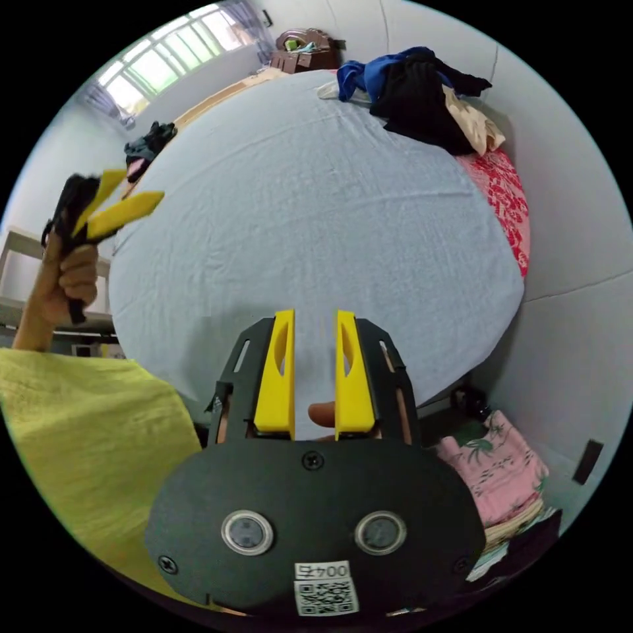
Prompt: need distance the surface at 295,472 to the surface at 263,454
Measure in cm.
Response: 1.1

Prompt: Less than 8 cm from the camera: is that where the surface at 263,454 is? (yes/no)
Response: yes

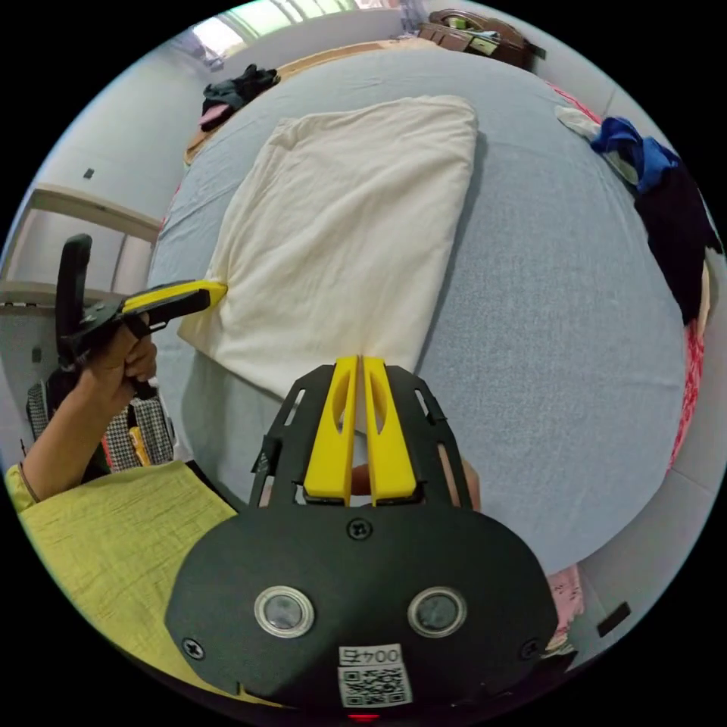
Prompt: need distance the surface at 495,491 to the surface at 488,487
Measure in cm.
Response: 1.3

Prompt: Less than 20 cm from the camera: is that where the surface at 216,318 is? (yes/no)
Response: no

